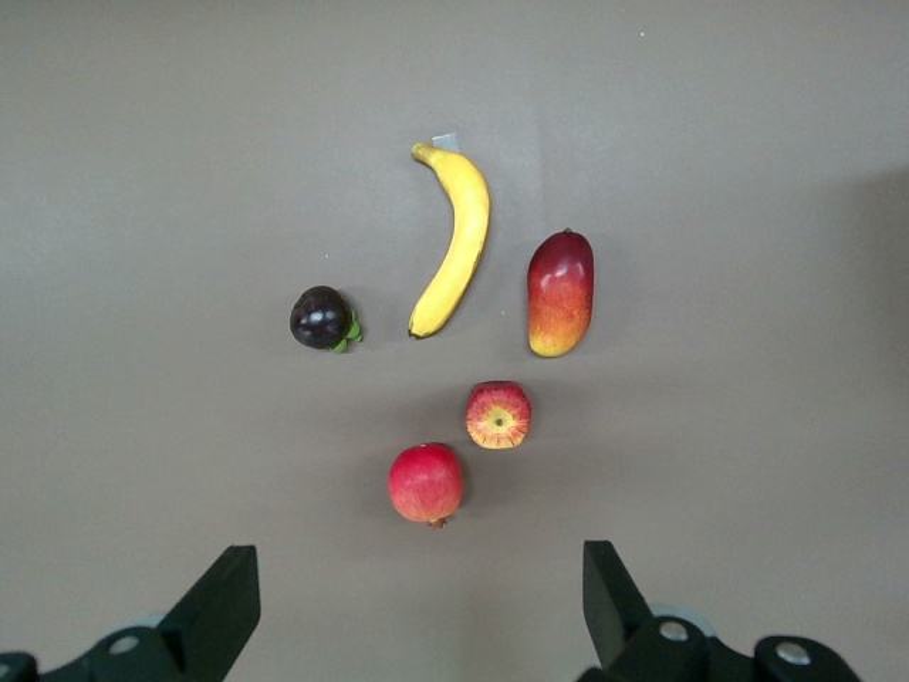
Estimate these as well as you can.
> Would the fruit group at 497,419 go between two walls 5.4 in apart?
yes
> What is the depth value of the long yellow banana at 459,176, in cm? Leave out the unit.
52.4
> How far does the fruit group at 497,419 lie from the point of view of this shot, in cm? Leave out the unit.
52.6
